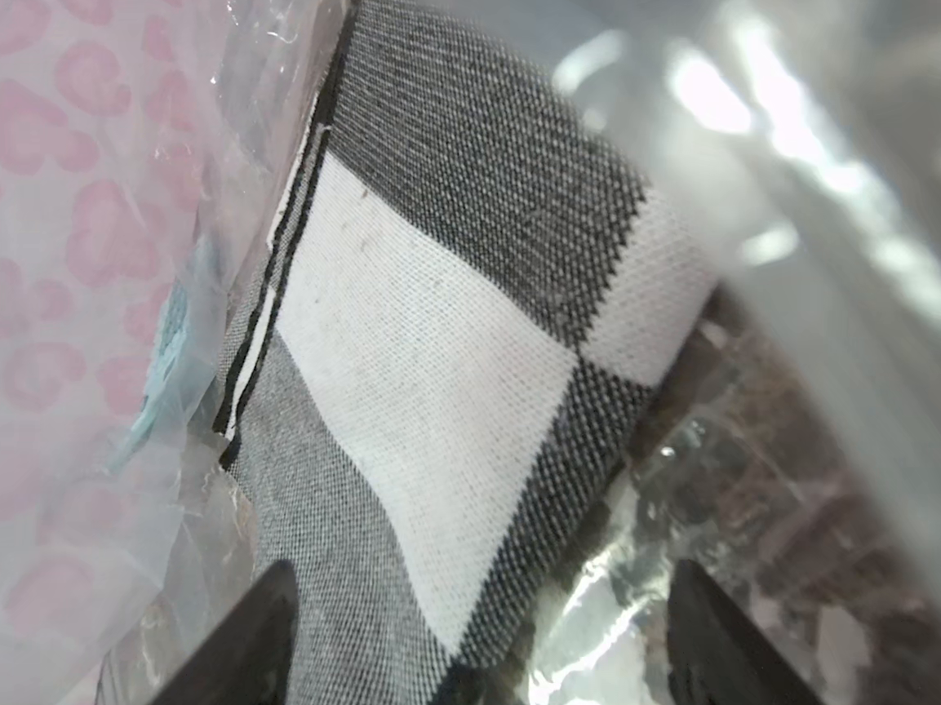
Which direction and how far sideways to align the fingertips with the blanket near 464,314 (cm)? 0.5 to the left
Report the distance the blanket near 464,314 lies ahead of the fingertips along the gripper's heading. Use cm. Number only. 8.2
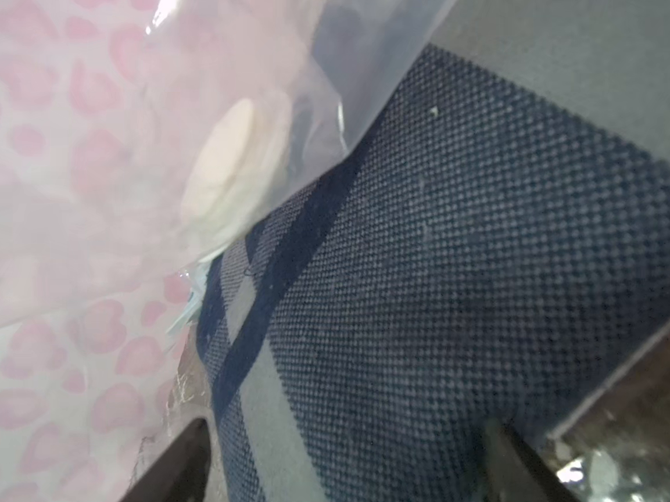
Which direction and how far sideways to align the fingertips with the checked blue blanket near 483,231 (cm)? 3.4 to the right
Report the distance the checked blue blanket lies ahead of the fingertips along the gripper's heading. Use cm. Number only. 2.2
